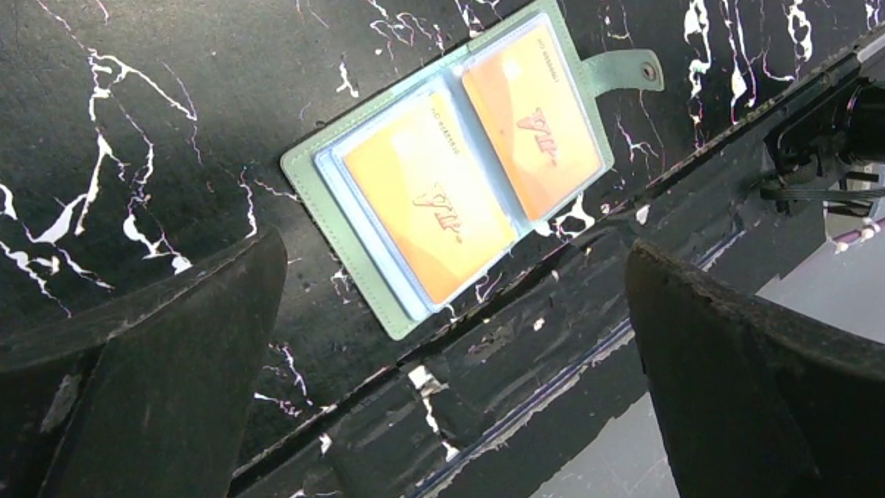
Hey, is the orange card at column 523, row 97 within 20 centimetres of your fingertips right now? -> yep
